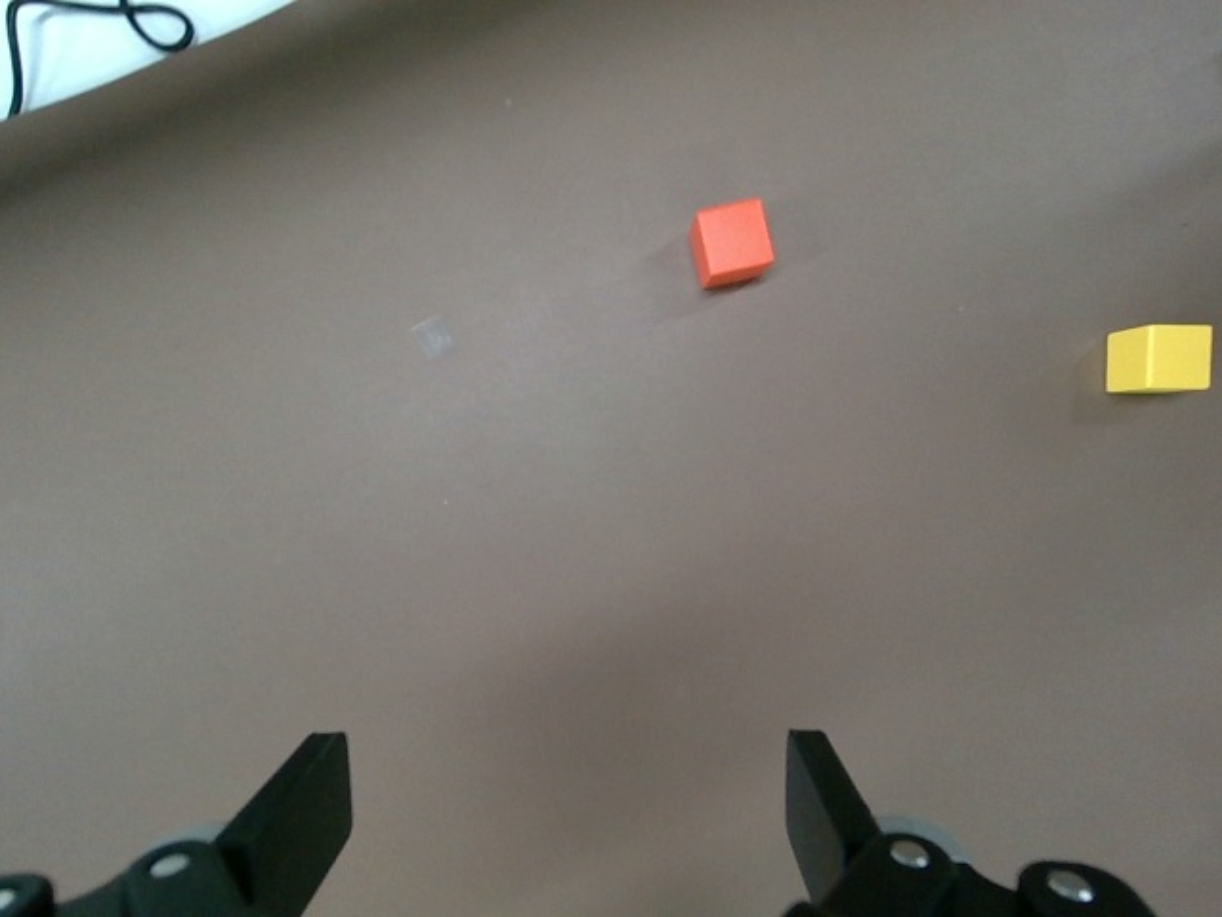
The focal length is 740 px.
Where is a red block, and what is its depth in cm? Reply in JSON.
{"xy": [732, 247], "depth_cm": 53.9}
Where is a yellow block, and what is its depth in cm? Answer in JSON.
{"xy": [1152, 358], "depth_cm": 55.9}
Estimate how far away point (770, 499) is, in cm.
59.6
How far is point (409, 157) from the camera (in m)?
0.57
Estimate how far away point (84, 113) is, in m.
0.56
